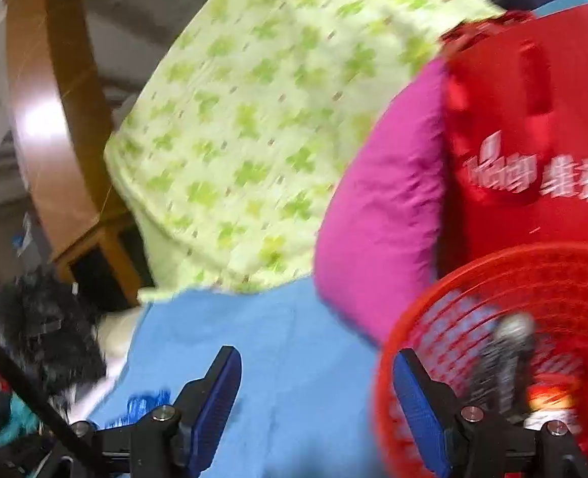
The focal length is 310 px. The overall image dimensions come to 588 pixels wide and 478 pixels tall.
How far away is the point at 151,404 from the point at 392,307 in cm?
33.3

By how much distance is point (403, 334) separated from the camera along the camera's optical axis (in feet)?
0.618

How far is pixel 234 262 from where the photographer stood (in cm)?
98.5

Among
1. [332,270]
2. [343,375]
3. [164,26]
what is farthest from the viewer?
[164,26]

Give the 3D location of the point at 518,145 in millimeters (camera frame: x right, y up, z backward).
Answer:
(220, 99, -240)

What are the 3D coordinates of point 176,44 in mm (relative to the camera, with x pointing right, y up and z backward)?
(-506, 834, -1067)

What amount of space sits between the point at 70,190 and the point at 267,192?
32.37 inches

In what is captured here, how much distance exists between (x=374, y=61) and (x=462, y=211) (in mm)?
460

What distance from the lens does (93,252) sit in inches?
42.15

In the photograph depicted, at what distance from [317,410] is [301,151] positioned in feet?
2.887

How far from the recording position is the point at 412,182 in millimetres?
340

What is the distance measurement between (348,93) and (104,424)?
0.964 meters

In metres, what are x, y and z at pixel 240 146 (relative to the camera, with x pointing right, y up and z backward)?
(-0.195, 0.337, -1.085)

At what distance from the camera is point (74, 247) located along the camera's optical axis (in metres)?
1.068

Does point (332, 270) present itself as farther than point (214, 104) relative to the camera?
No

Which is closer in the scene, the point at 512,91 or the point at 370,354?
the point at 512,91

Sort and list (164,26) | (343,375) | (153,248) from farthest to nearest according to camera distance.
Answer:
1. (164,26)
2. (153,248)
3. (343,375)

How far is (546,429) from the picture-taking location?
0.052m

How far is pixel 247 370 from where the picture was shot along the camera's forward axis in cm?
47.7

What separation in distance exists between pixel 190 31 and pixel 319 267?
1161mm

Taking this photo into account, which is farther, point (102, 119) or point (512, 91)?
point (102, 119)

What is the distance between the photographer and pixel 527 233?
25.6 centimetres

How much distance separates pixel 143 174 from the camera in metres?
1.136
